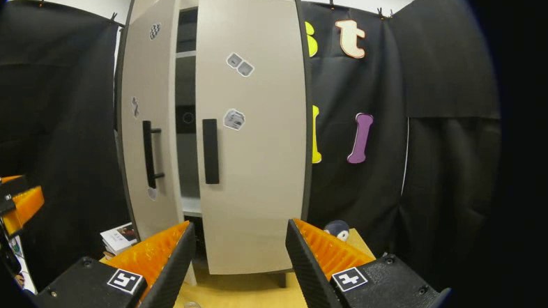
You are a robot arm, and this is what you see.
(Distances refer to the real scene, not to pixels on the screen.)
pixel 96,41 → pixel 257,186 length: 117.0cm
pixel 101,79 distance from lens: 73.1cm
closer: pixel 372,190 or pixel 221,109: Pixel 221,109
